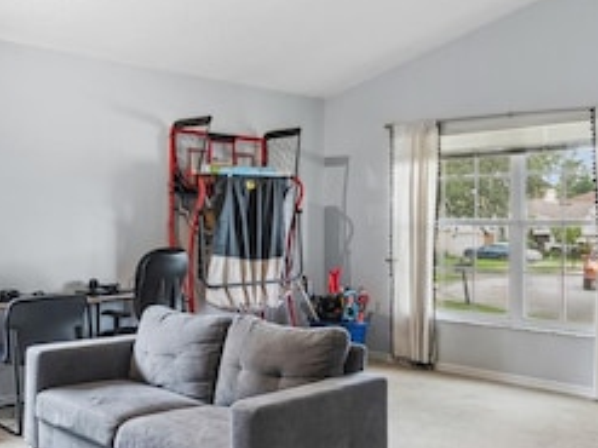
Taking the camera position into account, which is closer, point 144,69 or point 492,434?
point 492,434

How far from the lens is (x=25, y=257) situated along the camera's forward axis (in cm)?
453

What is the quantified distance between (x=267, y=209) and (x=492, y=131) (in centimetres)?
203

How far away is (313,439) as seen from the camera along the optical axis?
2627 millimetres

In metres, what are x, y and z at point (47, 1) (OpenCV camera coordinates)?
(-1.56, -1.39, 4.04)

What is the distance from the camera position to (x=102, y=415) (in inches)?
112

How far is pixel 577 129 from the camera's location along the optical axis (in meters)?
5.86

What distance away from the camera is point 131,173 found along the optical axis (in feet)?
17.4

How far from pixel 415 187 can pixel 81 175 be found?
2969 millimetres

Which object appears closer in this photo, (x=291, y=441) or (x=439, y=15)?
(x=291, y=441)

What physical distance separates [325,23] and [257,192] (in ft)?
4.52

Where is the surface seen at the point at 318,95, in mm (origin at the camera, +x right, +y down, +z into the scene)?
(131, -1275, 7084)

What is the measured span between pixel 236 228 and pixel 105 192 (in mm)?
1047

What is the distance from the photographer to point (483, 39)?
6233 mm

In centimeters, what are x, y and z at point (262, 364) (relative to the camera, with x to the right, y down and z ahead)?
(-18, 62, 307)

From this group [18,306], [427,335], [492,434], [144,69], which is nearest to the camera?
[18,306]

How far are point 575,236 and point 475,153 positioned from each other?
99cm

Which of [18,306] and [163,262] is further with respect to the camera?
[163,262]

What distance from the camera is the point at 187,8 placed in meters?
4.63

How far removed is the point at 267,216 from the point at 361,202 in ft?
5.36

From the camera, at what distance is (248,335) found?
321 cm

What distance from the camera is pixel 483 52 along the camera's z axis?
6.23m

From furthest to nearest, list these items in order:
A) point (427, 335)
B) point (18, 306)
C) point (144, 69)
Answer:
point (427, 335) > point (144, 69) > point (18, 306)
